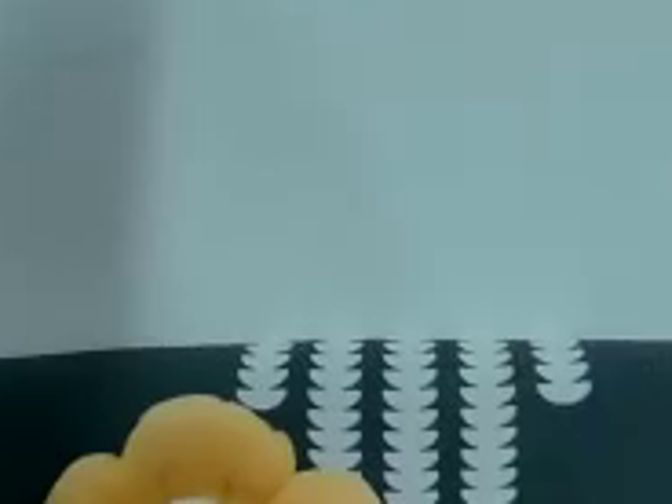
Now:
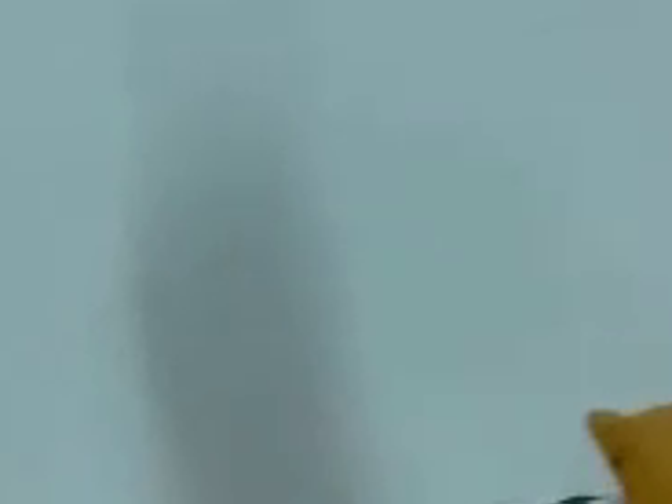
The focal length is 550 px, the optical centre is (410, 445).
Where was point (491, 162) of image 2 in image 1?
[364, 31]
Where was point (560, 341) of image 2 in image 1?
[384, 203]
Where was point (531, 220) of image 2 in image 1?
[385, 91]
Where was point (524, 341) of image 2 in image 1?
[352, 195]
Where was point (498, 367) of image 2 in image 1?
[325, 213]
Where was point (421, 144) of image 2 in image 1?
out of view
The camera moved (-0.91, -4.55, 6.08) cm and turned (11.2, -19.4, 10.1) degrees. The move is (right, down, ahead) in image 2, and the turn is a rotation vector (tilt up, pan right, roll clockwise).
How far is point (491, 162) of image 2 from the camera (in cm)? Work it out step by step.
Match in image 1: (364, 31)
Lens distortion: too large to triangulate
Depth ≈ 40.1 cm
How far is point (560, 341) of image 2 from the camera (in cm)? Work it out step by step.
Match in image 1: (384, 203)
Lens distortion: too large to triangulate
Depth ≈ 41.9 cm
